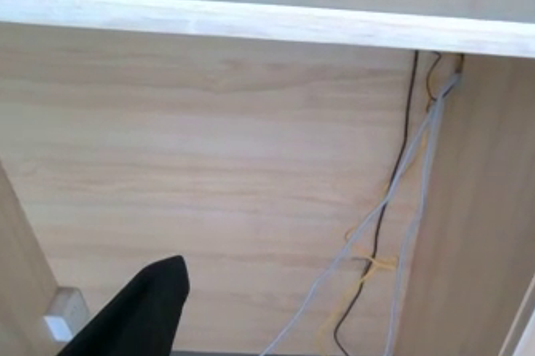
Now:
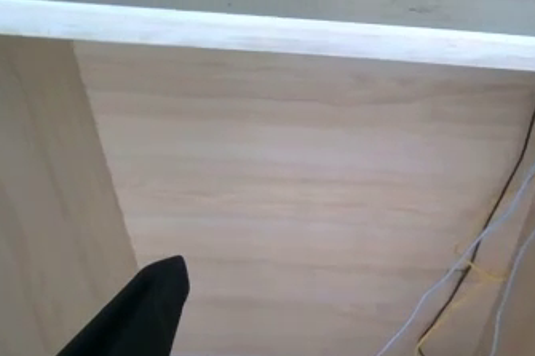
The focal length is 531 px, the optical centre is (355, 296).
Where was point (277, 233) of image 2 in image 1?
[175, 221]
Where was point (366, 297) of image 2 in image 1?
[276, 287]
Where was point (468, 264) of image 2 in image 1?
[372, 252]
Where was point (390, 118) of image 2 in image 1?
[267, 105]
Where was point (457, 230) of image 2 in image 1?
[354, 218]
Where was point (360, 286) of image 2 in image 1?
[267, 275]
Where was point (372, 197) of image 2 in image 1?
[264, 184]
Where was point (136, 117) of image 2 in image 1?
[16, 104]
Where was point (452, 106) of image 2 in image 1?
[327, 91]
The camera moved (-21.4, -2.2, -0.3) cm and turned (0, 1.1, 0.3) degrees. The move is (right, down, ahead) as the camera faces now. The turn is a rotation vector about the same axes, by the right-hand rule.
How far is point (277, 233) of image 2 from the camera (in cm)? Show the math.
Same point in image 1: (175, 221)
Lens distortion: small
Without the rotation = (175, 221) rotated by (0, -1.1, -0.3) degrees = (163, 221)
Shift in x = 163 - 277 = -114 px
Pixels from centre = 163 - 355 = -192 px
Depth = (focal length * move right - pixels from centre * move ahead) / shift = (531 * (-21.4) - (-192) * (-0.3)) / (-114) = (-11363.4 - 57.6) / (-114) = -11421 / (-114) = 100.2 cm
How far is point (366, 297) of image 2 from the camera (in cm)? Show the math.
Same point in image 1: (276, 287)
Lens distortion: small
Without the rotation = (276, 287) rotated by (0, -1.1, -0.3) degrees = (266, 287)
Shift in x = 266 - 366 = -100 px
Pixels from centre = 266 - 355 = -89 px
Depth = (focal length * move right - pixels from centre * move ahead) / shift = (531 * (-21.4) - (-89) * (-0.3)) / (-100) = (-11363.4 - 26.7) / (-100) = -11390.1 / (-100) = 113.9 cm
